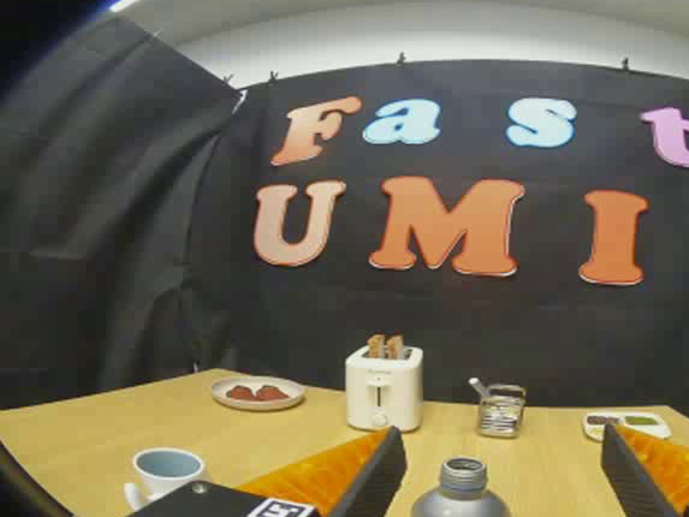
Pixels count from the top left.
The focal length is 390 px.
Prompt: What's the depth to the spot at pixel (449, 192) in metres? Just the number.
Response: 0.895

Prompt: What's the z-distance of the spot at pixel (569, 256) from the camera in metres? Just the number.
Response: 0.754

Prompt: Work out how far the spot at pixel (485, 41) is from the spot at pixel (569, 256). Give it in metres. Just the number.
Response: 1.033

